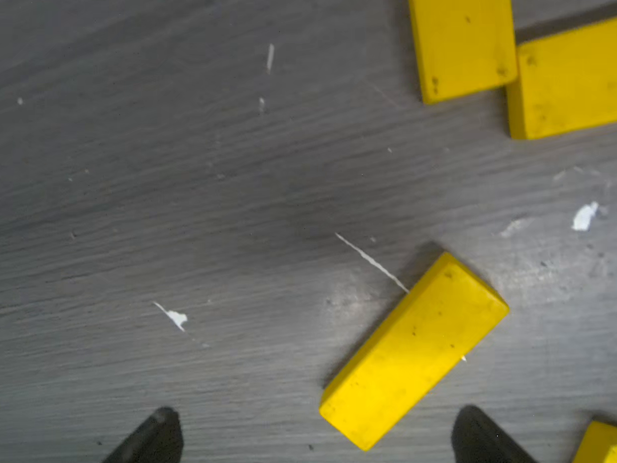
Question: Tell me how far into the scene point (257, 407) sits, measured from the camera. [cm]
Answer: Roughly 17.5 cm

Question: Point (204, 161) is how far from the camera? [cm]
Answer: Roughly 15.4 cm

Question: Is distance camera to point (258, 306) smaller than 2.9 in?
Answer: No

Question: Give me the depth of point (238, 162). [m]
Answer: Roughly 0.151 m

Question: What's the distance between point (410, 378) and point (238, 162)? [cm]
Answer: Roughly 11.4 cm

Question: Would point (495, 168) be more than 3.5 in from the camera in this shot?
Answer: Yes

